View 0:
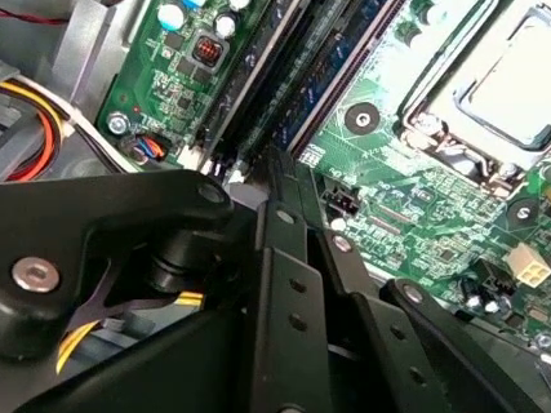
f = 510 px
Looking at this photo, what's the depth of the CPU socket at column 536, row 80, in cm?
It's about 17.0 centimeters away.
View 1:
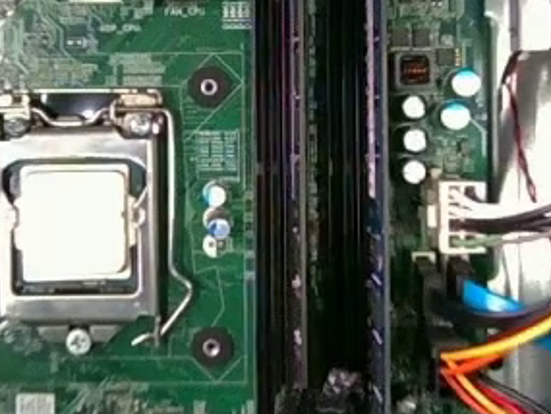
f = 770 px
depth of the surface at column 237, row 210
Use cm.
Roughly 22.4 centimeters.
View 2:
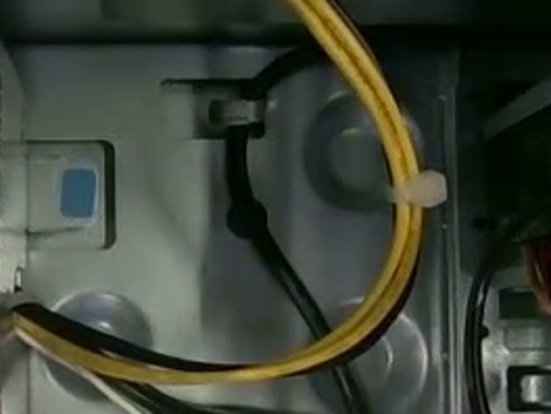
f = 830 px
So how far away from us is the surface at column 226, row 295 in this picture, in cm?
About 20.4 centimeters.
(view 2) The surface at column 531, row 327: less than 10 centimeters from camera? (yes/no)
No
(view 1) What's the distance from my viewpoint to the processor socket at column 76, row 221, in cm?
The processor socket at column 76, row 221 sits about 21.8 centimeters away.
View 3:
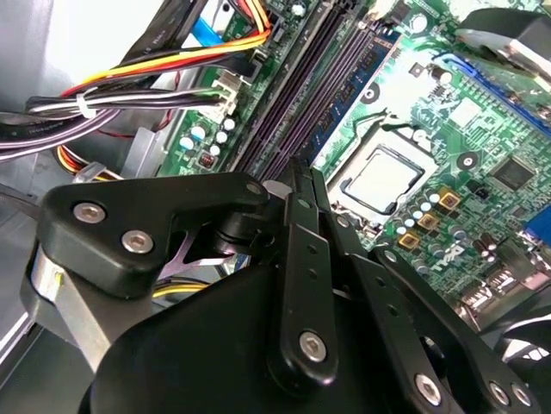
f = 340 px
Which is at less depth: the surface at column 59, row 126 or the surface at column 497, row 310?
The surface at column 59, row 126 is closest.
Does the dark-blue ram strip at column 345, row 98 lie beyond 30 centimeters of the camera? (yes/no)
No
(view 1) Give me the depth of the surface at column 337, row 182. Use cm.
21.8 centimeters.
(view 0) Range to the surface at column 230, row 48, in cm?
Roughly 16.0 centimeters.
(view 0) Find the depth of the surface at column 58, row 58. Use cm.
About 17.1 centimeters.
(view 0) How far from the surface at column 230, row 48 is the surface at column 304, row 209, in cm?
It comes to 5.8 centimeters.
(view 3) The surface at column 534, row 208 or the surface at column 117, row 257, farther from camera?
It would be the surface at column 534, row 208.
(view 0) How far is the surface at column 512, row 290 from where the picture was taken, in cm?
The depth is 20.8 centimeters.
